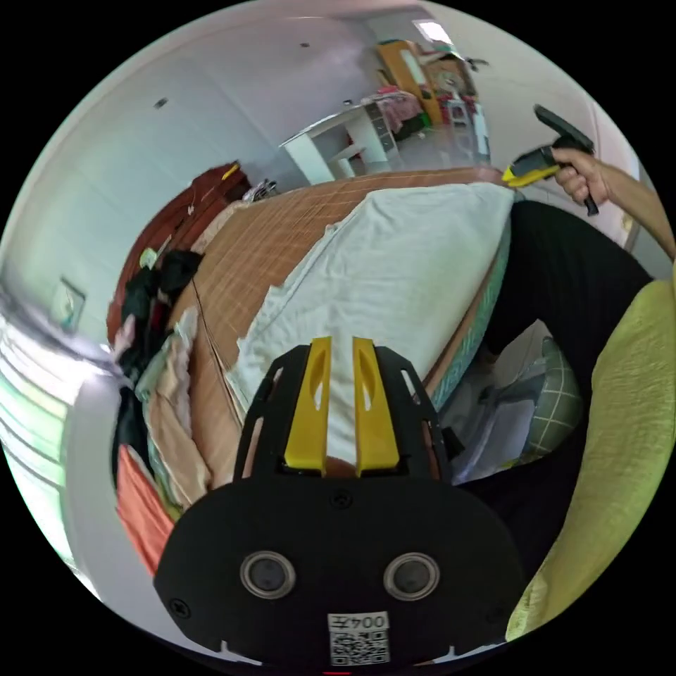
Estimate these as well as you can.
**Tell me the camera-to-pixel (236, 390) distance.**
48 cm

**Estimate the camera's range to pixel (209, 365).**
64 cm

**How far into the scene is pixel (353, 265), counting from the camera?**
44 cm

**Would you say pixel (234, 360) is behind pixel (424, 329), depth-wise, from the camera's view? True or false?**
True

